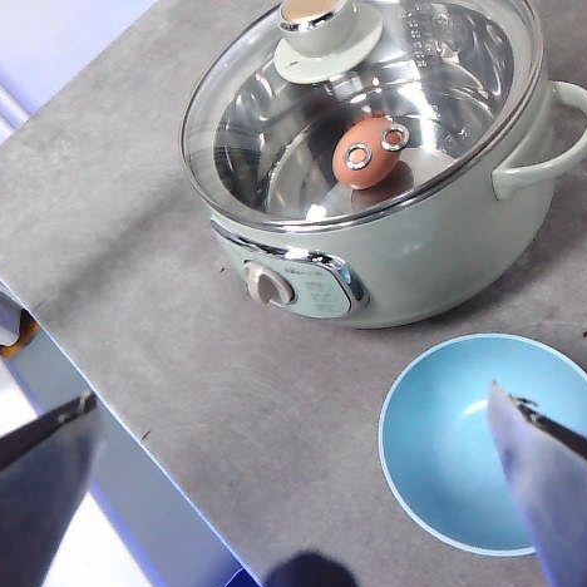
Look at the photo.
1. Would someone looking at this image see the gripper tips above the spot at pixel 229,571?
yes
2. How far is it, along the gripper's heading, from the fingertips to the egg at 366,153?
about 23.0 centimeters
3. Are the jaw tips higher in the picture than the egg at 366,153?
no
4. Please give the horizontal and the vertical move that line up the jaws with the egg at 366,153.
4.0 centimeters right and 3.2 centimeters up
